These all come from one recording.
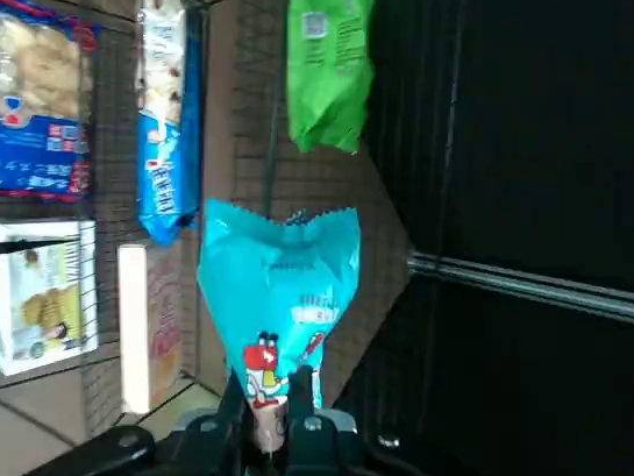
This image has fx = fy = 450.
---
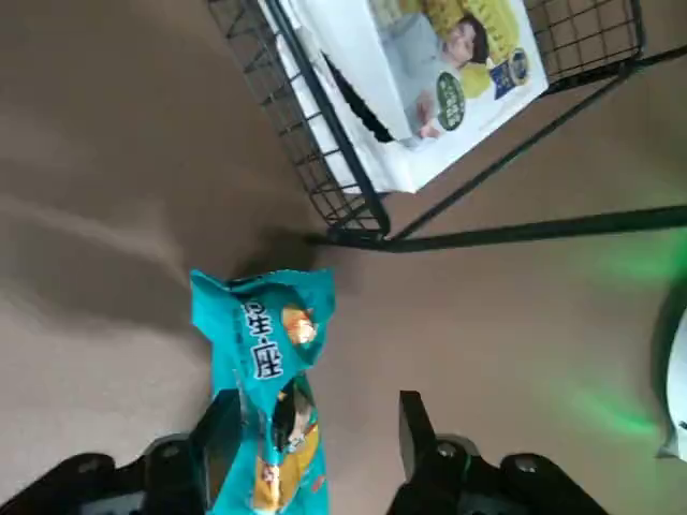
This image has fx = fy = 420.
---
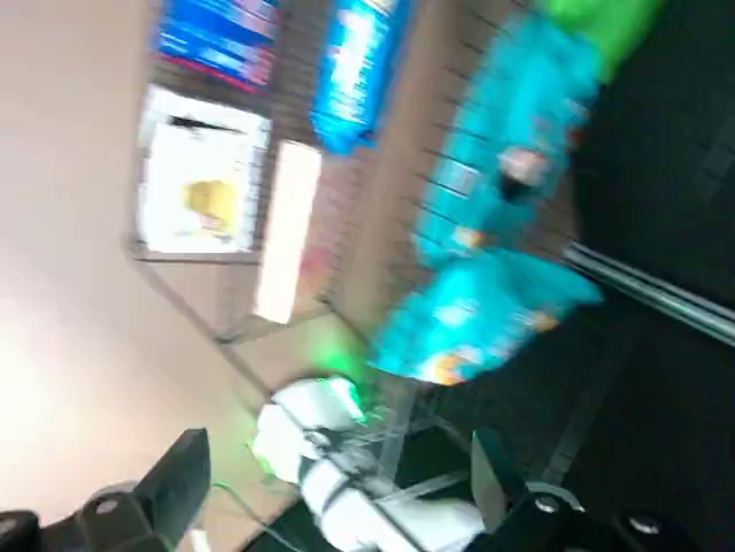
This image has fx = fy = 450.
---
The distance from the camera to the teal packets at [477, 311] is 20.9 cm.
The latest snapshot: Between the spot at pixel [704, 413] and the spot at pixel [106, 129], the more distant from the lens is the spot at pixel [704, 413].
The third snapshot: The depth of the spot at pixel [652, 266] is 83.0 cm.
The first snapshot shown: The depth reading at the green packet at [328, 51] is 26.7 cm.
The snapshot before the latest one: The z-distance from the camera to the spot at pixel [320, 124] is 14.7 cm.
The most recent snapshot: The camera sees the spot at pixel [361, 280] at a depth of 69.2 cm.
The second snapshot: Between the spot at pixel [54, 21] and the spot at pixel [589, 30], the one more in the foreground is the spot at pixel [54, 21].
